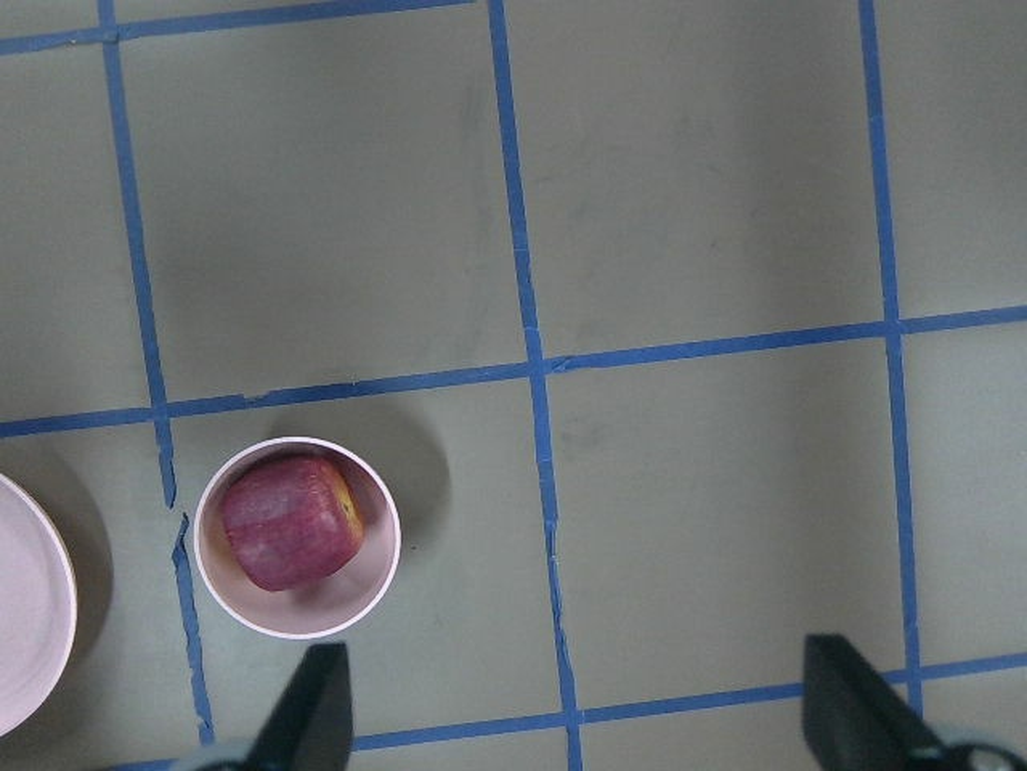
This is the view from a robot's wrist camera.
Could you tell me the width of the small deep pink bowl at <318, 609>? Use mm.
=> 120 mm.
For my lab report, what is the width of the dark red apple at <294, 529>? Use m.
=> 0.072 m.
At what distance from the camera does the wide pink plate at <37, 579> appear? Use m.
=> 0.480 m.
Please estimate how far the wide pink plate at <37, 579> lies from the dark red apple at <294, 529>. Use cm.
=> 19.5 cm.
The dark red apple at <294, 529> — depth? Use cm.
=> 42.7 cm.
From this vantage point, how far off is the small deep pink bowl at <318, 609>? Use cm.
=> 46.3 cm.
